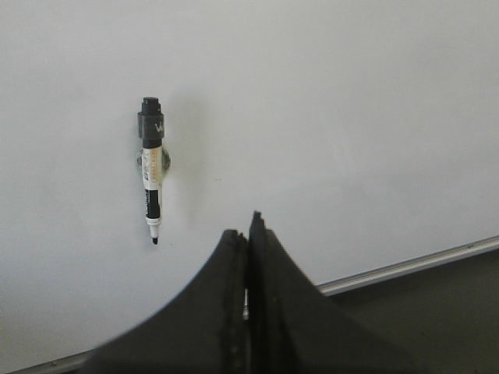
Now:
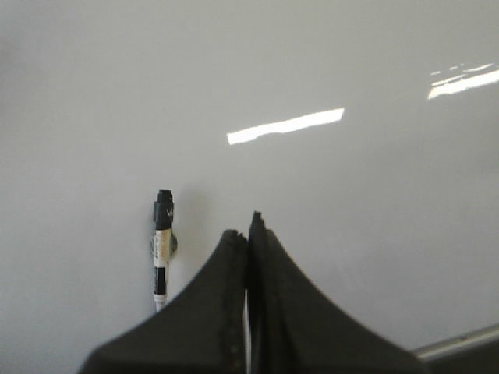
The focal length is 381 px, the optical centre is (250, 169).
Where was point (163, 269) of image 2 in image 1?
[155, 191]
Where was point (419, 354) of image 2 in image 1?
[423, 262]
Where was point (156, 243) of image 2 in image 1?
[145, 163]
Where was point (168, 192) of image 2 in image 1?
[155, 100]
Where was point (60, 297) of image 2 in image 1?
[37, 219]
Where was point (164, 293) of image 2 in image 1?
[158, 216]
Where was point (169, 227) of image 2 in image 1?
[159, 145]
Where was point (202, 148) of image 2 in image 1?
[195, 39]
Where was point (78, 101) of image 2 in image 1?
out of view
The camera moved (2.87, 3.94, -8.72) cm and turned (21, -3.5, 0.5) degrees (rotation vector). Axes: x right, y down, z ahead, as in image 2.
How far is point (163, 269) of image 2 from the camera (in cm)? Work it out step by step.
In image 1: (155, 191)
Lens distortion: small
With the camera's turn undone = (155, 191) rotated by (-21, 3.5, -0.5) degrees = (173, 341)
Parallax in y = 341 - 269 = 72 px
Pixels from centre = 341 - 169 = 172 px
Depth = (focal length * move down - pixels from centre * move ahead) / parallax = (381 * 3.94 - 172 * (-8.72)) / 72 = (1501.14 - (-1499.84)) / 72 = 3000.98 / 72 = 41.7 cm
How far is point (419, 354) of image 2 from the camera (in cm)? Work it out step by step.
In image 1: (423, 262)
Lens distortion: small
With the camera's turn undone = (423, 262) rotated by (-21, 3.5, -0.5) degrees = (489, 438)
Parallax in y = 438 - 354 = 84 px
Pixels from centre = 438 - 169 = 269 px
Depth = (focal length * move down - pixels from centre * move ahead) / parallax = (381 * 3.94 - 269 * (-8.72)) / 84 = (1501.14 - (-2345.68)) / 84 = 3846.82 / 84 = 45.8 cm
